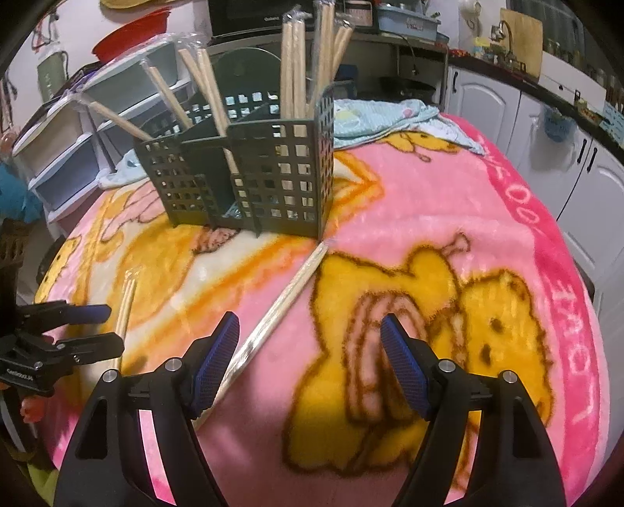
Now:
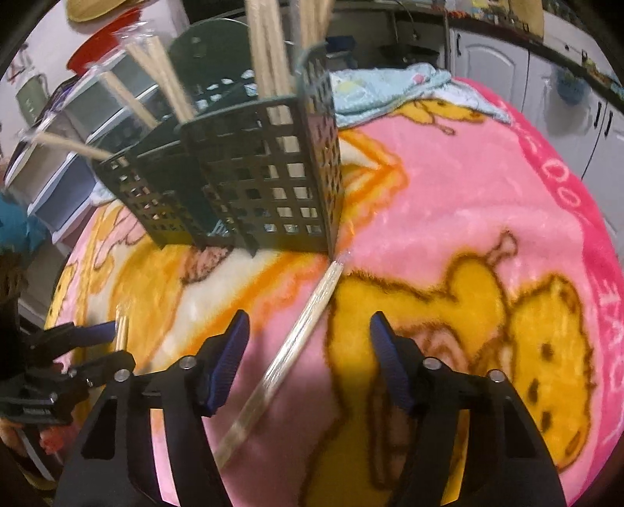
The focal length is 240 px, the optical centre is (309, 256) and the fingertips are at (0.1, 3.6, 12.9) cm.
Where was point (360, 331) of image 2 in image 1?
[339, 292]
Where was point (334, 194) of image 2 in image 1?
[325, 195]
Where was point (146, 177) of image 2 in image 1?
[185, 160]
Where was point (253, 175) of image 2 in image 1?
[272, 169]
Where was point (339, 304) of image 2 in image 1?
[323, 273]
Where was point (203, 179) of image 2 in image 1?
[232, 168]
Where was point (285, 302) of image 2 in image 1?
[281, 269]
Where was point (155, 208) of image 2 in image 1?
[181, 188]
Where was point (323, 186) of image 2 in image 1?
[320, 185]
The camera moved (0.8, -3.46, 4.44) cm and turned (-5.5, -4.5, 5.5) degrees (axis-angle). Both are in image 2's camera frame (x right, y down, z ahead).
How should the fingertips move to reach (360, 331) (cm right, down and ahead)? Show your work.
In image 1: (339, 292)
Lens distortion: small
Without the rotation = (339, 292) rotated by (5.5, 4.5, -5.5) degrees = (360, 265)
Disparity in y = 265 - 331 = -66 px
Pixels from centre = 265 - 256 = 9 px
Depth = (focal length · move down - pixels from centre · move ahead) / disparity = (240 · (-3.46) - 9 · 4.44) / (-66) = (-830.4 - 39.96) / (-66) = -870.36 / (-66) = 13.2 cm
Right of the camera ≈ 2.9 cm
Down from the camera ≈ 4.3 cm
Offset = (right, down, depth) - fingertips = (2.9, 4.3, 13.2) - (0.1, 3.6, 12.9) = (2.8, 0.7, 0.3) cm
Would closing now pinch that exact spot? maybe
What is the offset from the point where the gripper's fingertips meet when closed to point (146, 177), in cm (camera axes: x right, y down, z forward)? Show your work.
In image 1: (185, 160)
Lens distortion: too large to triangulate
Depth by eye ≈ 12.1 cm
Right of the camera ≈ -10.5 cm
Down from the camera ≈ -5.0 cm
Offset = (right, down, depth) - fingertips = (-10.5, -5.0, 12.1) - (0.1, 3.6, 12.9) = (-10.6, -8.6, -0.8) cm
Would closing now pinch that exact spot? no
